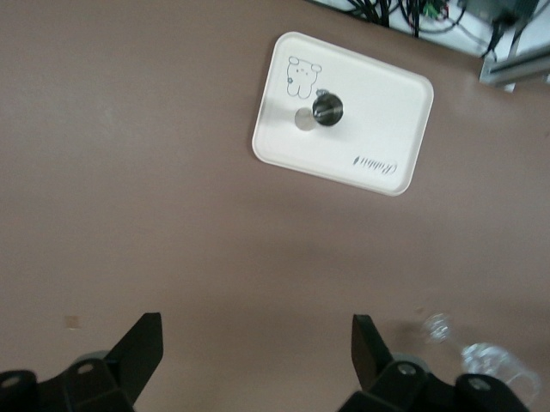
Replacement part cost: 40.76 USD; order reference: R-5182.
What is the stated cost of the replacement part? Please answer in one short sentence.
The replacement part costs 40.76 USD.
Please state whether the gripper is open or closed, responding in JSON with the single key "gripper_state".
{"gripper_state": "open"}
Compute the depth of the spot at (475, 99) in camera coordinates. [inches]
25.2 in.
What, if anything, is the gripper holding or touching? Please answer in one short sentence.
The gripper is not holding or touching anything.
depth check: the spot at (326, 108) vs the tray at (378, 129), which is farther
The tray.
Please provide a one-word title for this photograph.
Tray
